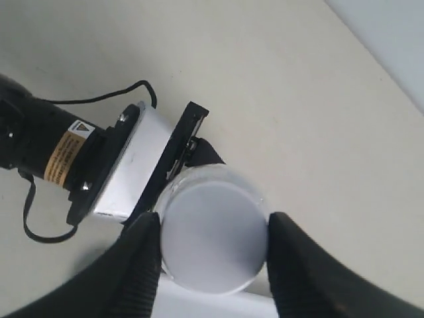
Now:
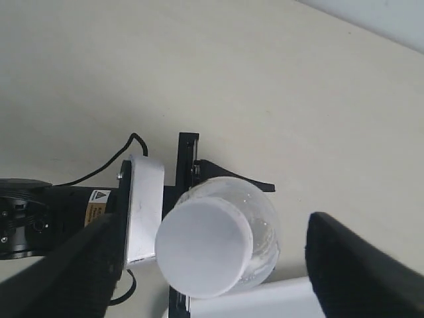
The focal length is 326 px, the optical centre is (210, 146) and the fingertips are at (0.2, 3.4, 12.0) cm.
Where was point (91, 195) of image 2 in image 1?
[73, 124]
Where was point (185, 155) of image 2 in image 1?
[186, 126]
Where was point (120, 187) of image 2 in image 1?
[115, 131]
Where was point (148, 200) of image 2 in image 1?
[143, 156]
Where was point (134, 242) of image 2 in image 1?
[111, 194]
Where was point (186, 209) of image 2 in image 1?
[211, 192]
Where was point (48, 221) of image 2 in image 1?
[16, 131]
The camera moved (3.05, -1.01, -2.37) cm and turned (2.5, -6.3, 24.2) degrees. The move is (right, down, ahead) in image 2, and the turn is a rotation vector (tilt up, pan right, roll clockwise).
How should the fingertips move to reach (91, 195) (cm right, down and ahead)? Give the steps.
Same point in image 1: (73, 124)
Lens distortion: small
Without the rotation = (73, 124) rotated by (-2.5, 6.3, -24.2) degrees = (118, 187)
Disparity in x = 118 - 91 = 27 px
Pixels from centre = 118 - 210 = -92 px
Depth = (focal length × move right - pixels from centre × move ahead) / disparity = (326 × 3.05 - (-92) × (-2.37)) / 27 = (994.3 - 218.04) / 27 = 776.26 / 27 = 28.8 cm
Right of the camera = (x - centre x) × depth / focal length = (91 - 210) × 28.8 / 326 = -10.5 cm
Down from the camera = (y - centre y) × depth / focal length = (195 - 146) × 28.8 / 326 = 4.3 cm
From the fingertips = (right, down, depth) - fingertips = (-10.5, 4.3, 28.8) - (0.2, 3.4, 12.0) = (-10.7, 0.9, 16.8) cm
Between the fingers? no
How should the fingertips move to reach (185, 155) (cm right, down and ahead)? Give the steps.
Same point in image 1: (186, 126)
Lens distortion: small
Without the rotation = (186, 126) rotated by (-2.5, 6.3, -24.2) degrees = (218, 144)
Disparity in x = 218 - 185 = 33 px
Pixels from centre = 218 - 210 = 8 px
Depth = (focal length × move right - pixels from centre × move ahead) / disparity = (326 × 3.05 - 8 × (-2.37)) / 33 = (994.3 - (-18.96)) / 33 = 1013.26 / 33 = 30.7 cm
Right of the camera = (x - centre x) × depth / focal length = (185 - 210) × 30.7 / 326 = -2.4 cm
Down from the camera = (y - centre y) × depth / focal length = (155 - 146) × 30.7 / 326 = 0.8 cm
From the fingertips = (right, down, depth) - fingertips = (-2.4, 0.8, 30.7) - (0.2, 3.4, 12.0) = (-2.6, -2.6, 18.7) cm
Between the fingers? no
